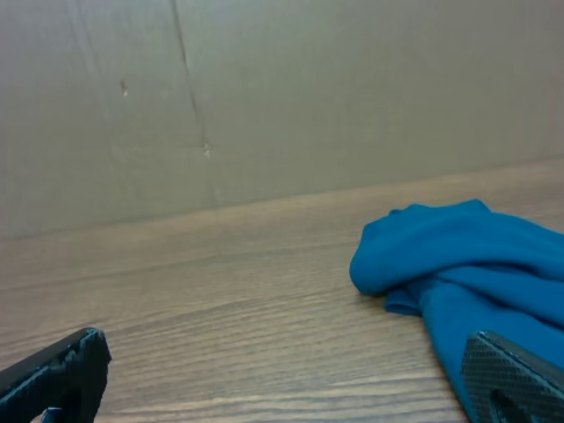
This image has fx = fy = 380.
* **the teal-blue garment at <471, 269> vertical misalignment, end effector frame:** down by 9.4 cm
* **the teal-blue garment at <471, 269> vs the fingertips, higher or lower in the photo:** higher
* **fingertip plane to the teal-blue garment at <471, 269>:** 17.9 cm
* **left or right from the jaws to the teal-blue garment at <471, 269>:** right
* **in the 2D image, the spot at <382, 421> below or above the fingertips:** below
